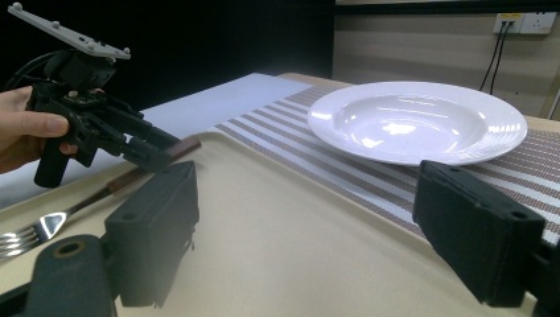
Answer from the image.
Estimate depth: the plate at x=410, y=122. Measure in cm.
35.2cm
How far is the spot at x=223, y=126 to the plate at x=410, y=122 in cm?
24.9cm
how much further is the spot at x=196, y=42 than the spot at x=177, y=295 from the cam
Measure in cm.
65.1cm
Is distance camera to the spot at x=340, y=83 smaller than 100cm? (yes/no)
yes
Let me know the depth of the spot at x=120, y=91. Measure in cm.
72.3cm
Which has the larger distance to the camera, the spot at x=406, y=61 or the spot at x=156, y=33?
the spot at x=406, y=61
